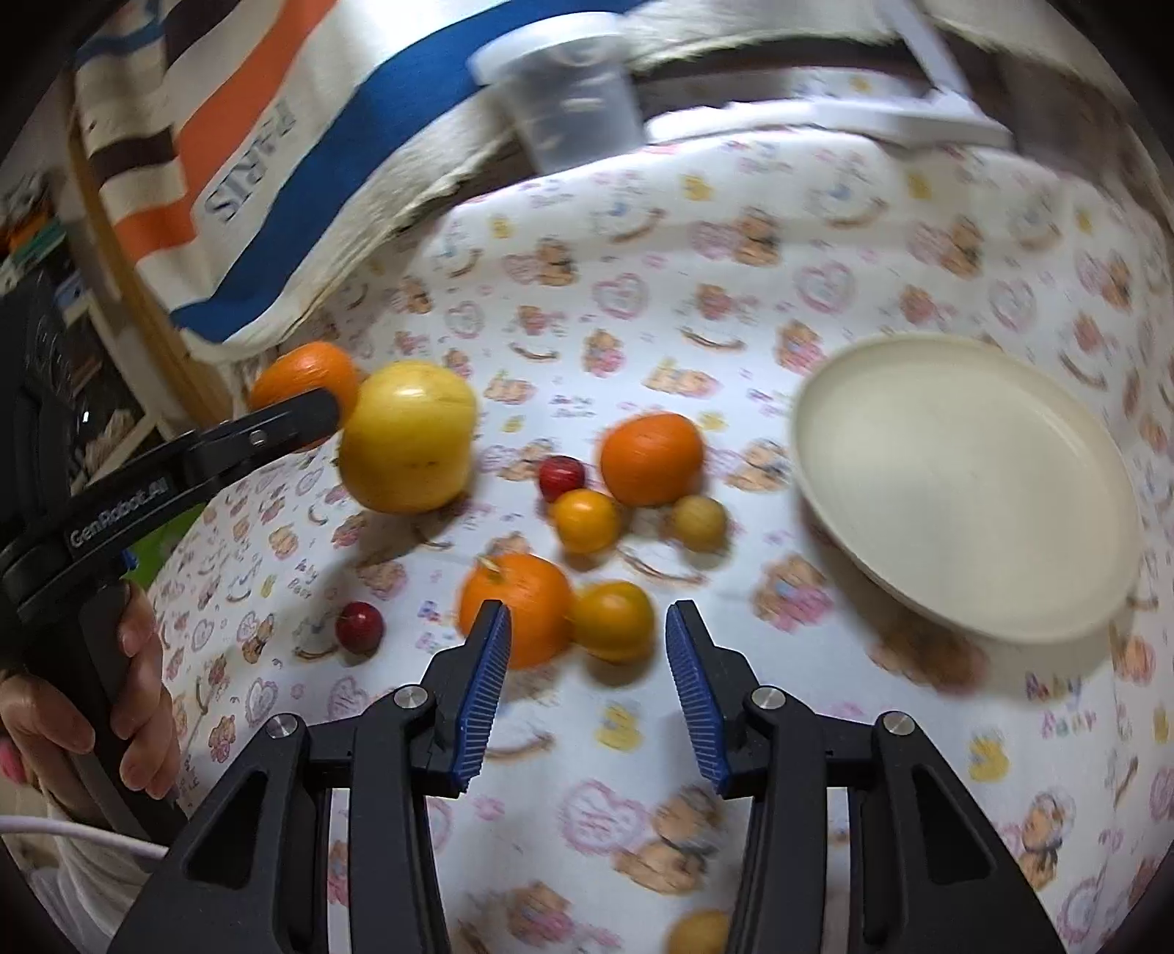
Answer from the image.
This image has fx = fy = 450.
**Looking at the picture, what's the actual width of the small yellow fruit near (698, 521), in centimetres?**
I'd say 2.3 cm.

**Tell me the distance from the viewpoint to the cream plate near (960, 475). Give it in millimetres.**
The depth is 155 mm.

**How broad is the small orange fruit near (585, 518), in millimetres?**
Probably around 28 mm.

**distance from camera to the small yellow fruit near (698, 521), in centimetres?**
17.1 cm or so.

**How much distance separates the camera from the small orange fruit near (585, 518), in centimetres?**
Looks like 18.6 cm.

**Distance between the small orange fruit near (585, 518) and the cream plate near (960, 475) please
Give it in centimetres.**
Around 17.6 cm.

